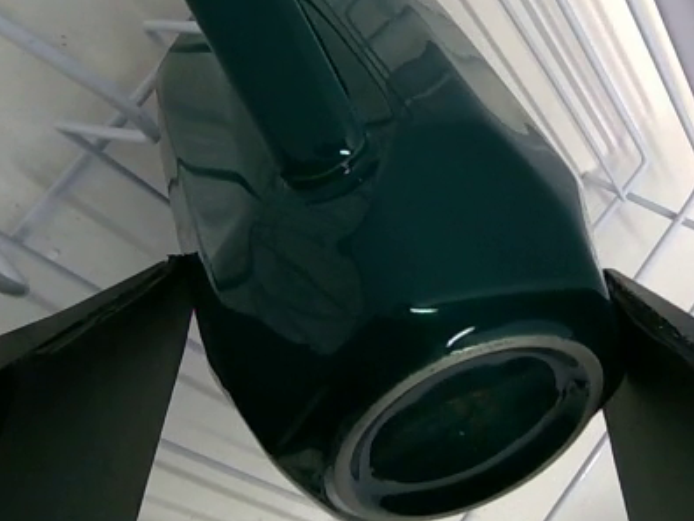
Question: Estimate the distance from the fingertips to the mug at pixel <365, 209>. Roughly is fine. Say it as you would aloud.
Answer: fifty-four millimetres

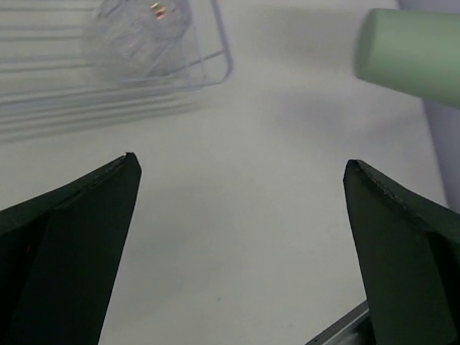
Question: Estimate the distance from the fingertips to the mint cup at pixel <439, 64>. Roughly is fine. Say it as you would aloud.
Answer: two hundred thirty millimetres

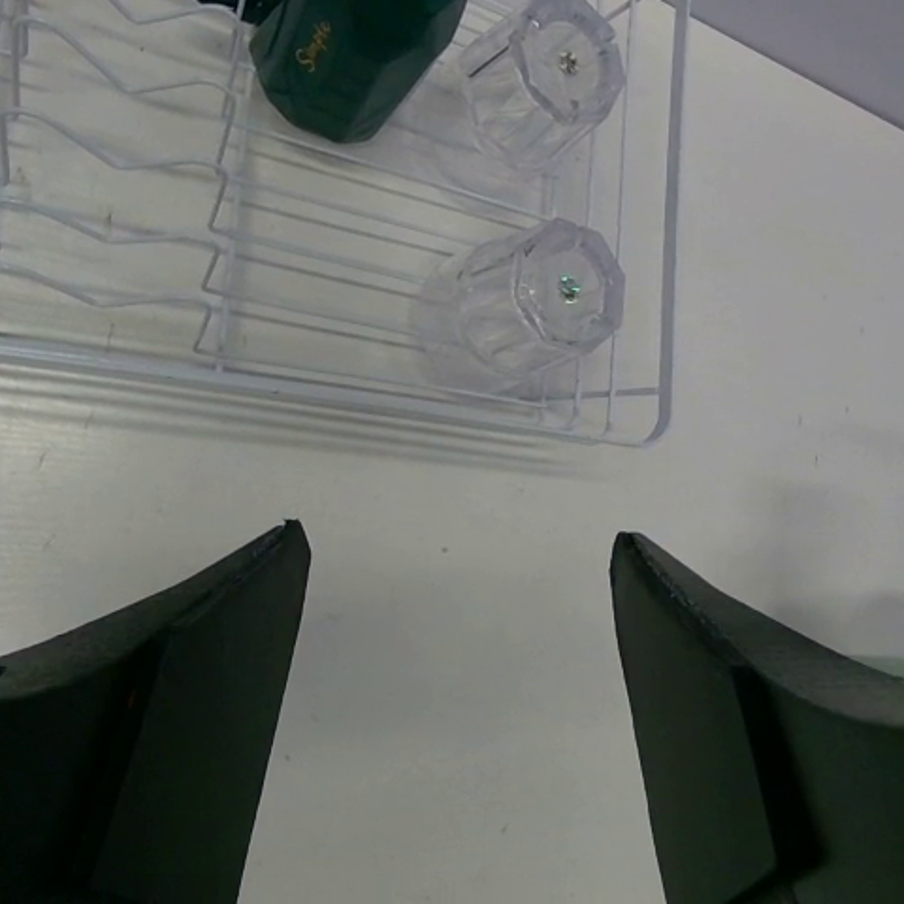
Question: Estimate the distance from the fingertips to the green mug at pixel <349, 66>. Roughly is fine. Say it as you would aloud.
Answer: two hundred seventy-seven millimetres

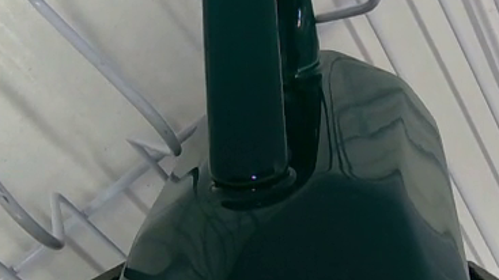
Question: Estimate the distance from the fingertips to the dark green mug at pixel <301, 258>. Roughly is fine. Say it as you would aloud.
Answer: fifty-eight millimetres

